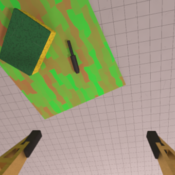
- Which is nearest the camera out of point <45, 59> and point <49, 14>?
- Point <49, 14>
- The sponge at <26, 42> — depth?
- Around 9.0 in
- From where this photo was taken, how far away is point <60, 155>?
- Around 15.3 in
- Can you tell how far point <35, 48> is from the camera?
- Around 9.1 in
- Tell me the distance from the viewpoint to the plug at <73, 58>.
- Around 9.7 in
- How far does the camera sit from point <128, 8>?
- Around 8.1 in
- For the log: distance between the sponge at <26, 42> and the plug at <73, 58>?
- Around 3.4 in
